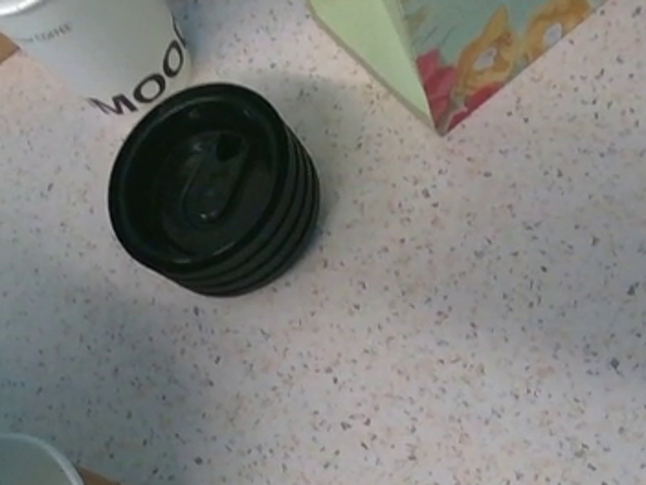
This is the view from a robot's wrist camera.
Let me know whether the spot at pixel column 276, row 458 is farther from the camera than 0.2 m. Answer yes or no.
yes
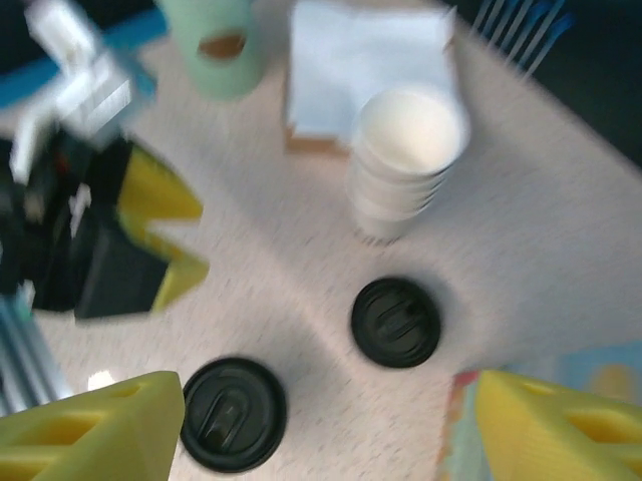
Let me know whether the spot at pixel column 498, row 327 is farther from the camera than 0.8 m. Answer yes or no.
no
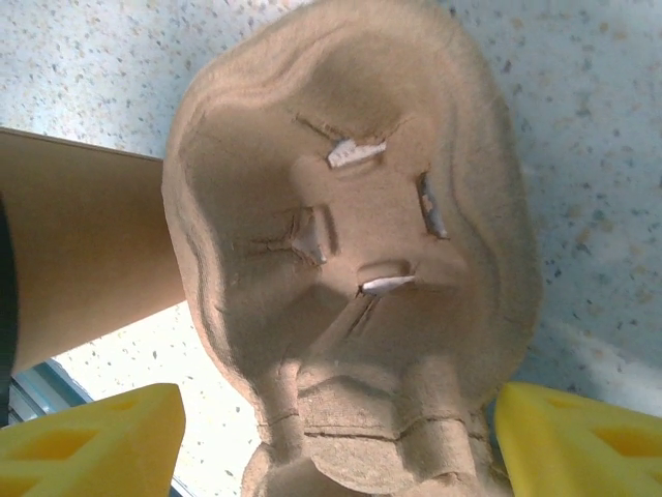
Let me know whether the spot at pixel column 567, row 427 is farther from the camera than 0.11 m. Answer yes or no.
no
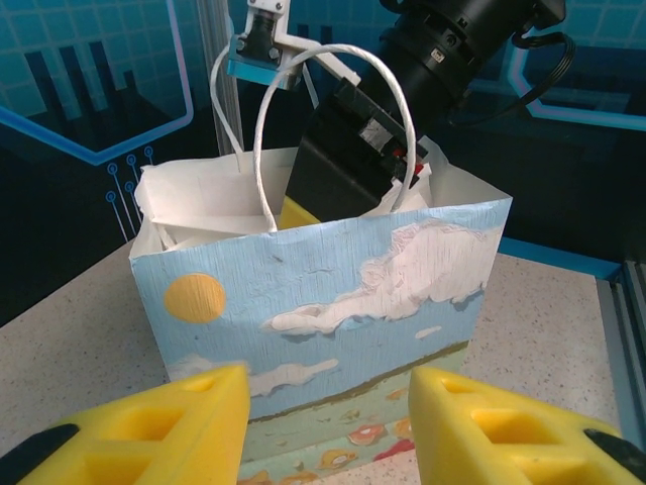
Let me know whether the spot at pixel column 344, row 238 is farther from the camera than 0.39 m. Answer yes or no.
no
